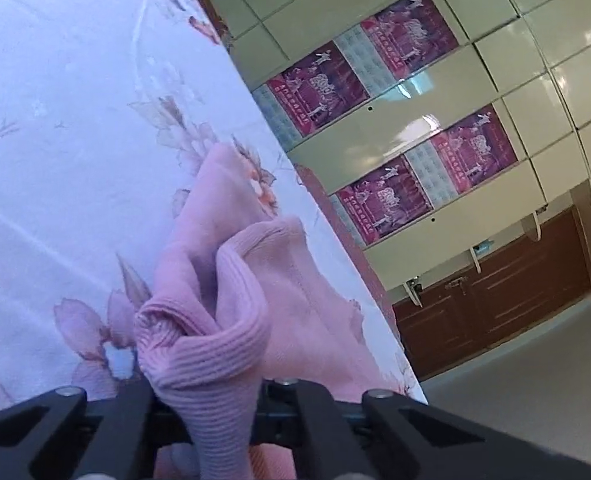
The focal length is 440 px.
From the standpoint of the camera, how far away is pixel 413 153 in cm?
242.7

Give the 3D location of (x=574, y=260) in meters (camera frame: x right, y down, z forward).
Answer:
(2.277, 0.135, 3.013)

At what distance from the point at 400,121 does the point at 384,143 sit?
0.162 metres

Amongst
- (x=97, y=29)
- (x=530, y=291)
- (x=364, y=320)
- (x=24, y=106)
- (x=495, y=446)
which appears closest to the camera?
(x=495, y=446)

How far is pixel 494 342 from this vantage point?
3352 mm

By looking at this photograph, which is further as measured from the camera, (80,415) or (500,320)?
(500,320)

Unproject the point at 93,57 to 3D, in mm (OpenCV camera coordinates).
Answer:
(-107, -103, 208)

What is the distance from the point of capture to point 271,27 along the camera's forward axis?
2221mm

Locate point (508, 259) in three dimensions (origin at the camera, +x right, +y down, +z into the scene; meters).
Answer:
(1.633, 0.129, 3.059)

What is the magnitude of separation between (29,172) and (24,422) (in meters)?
0.094

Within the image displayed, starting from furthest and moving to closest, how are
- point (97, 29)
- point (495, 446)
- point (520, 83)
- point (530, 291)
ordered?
point (530, 291)
point (520, 83)
point (97, 29)
point (495, 446)

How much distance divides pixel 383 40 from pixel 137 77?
2.276 metres

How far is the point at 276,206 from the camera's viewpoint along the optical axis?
0.363 meters

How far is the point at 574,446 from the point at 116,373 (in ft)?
10.132

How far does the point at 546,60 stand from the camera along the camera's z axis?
2.115 meters

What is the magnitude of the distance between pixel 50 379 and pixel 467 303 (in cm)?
345.8

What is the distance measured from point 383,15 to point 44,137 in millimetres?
2404

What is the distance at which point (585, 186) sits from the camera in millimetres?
2500

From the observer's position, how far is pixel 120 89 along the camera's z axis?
0.220m

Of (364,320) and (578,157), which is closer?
(364,320)

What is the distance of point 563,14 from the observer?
1.992 metres

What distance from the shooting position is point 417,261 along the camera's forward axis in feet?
8.761

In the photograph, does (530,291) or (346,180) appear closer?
(346,180)
